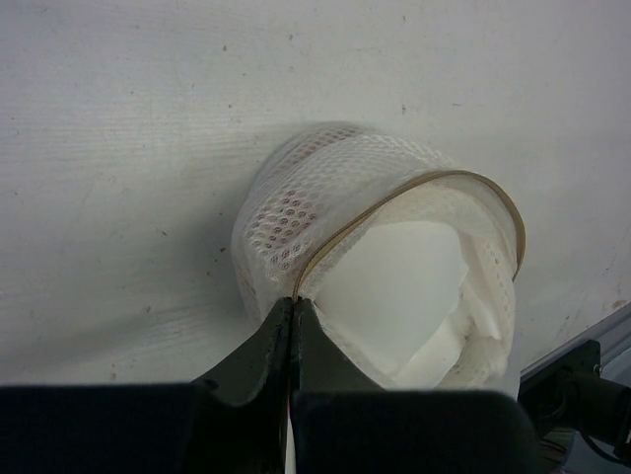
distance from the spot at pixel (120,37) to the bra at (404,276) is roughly 17.6 centimetres
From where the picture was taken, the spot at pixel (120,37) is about 18.1 centimetres away.
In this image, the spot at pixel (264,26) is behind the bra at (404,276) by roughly 4.6 centimetres.
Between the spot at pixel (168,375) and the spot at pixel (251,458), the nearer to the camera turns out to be the spot at pixel (251,458).
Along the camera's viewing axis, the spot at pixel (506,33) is 34.9 centimetres out.
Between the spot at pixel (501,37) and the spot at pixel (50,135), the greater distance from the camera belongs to the spot at pixel (501,37).
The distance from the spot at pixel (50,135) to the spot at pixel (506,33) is 37.0 centimetres.
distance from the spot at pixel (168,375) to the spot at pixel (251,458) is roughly 17.1 centimetres
